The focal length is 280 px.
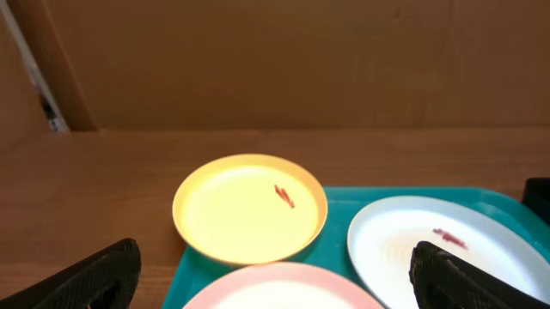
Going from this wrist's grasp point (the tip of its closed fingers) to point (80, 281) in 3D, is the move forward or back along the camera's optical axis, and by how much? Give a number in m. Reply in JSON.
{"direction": "back", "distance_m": 0.028}

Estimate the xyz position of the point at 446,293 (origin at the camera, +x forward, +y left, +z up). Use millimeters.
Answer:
(77, -47, -39)

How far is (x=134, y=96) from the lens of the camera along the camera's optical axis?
631mm

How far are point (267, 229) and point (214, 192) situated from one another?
0.09 meters

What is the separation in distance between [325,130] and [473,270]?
54.3 cm

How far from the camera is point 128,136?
0.60 metres

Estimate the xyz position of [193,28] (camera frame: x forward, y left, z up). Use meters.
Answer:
(0.542, 0.162, 0.247)

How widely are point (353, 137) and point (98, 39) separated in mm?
566

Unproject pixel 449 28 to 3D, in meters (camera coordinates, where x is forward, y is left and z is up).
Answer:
(0.514, -0.322, 0.236)

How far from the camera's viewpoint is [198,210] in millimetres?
341

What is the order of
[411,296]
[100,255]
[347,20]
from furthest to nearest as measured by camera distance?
1. [347,20]
2. [411,296]
3. [100,255]

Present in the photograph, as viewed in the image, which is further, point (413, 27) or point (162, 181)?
point (413, 27)

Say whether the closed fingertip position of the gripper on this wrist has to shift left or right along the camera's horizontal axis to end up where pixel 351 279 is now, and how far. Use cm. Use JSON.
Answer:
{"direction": "right", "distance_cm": 7.6}

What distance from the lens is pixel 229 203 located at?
1.183 ft

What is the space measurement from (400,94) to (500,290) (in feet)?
1.91

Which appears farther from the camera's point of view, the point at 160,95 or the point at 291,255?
the point at 160,95

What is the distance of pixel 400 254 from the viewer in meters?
0.30

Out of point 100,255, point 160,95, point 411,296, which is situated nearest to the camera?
point 100,255

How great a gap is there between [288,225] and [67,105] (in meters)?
0.64

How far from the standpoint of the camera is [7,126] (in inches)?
22.01

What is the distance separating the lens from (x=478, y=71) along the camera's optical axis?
1.814ft

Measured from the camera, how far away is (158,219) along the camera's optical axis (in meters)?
0.37

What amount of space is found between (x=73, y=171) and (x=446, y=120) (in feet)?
2.44

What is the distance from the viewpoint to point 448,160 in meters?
0.49

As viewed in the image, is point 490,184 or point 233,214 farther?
point 490,184

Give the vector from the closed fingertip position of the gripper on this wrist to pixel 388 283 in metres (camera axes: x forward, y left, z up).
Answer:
(0.176, -0.111, -0.092)

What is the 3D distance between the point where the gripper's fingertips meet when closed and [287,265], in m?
0.19
